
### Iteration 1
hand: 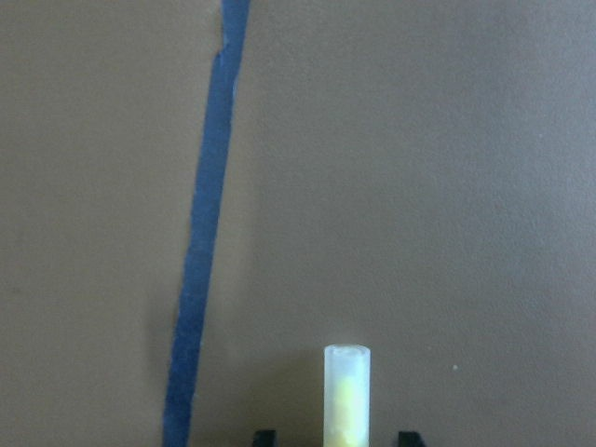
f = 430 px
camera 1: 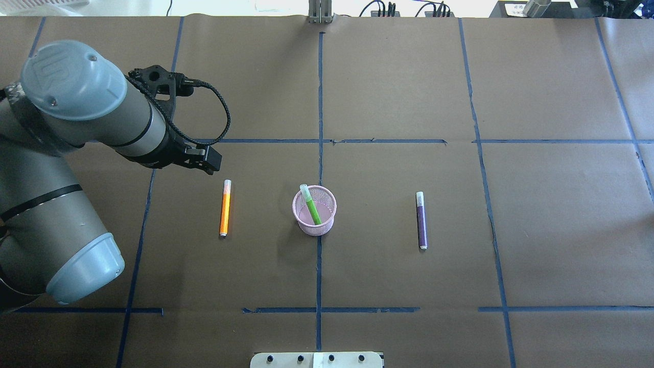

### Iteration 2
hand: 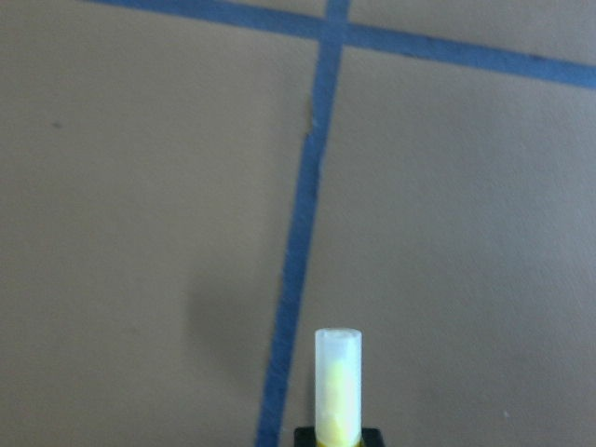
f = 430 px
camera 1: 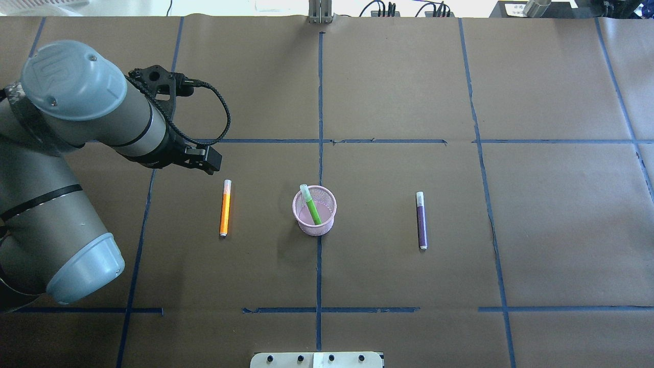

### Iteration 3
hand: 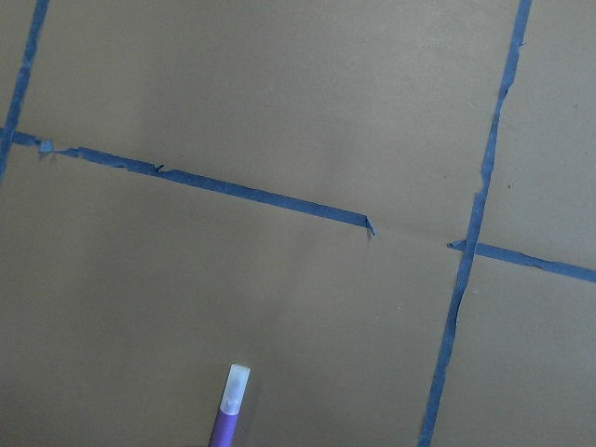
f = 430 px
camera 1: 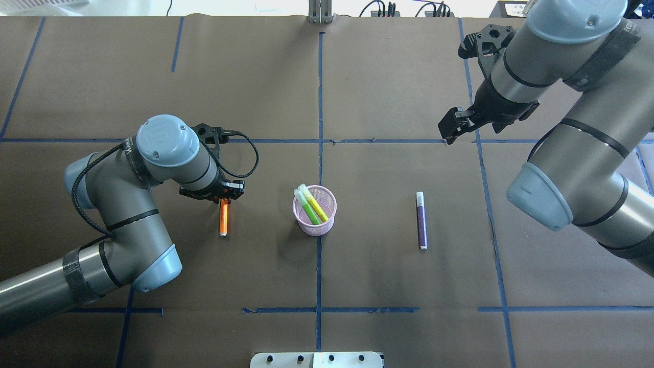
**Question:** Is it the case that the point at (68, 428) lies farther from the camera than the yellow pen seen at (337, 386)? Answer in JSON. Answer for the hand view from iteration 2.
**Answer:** {"result": true}

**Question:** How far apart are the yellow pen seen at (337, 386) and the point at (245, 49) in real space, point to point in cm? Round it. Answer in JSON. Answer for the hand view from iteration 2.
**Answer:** {"result_cm": 14}

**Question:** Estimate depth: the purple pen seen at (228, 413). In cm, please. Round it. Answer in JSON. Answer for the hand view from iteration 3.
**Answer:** {"result_cm": 34}

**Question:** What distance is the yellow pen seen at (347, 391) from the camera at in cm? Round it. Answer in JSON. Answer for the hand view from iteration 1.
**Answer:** {"result_cm": 15}

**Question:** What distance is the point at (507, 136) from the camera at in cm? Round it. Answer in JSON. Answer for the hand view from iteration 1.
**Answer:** {"result_cm": 16}

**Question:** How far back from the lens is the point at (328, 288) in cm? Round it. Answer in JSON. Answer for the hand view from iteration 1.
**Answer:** {"result_cm": 16}

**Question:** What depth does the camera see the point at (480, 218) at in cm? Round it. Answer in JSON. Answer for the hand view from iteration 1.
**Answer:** {"result_cm": 16}

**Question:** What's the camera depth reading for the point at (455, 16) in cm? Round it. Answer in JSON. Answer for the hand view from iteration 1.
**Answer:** {"result_cm": 16}

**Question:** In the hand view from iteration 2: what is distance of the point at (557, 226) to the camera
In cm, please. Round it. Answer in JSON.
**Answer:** {"result_cm": 18}

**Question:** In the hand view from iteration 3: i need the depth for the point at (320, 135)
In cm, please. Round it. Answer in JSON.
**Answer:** {"result_cm": 36}

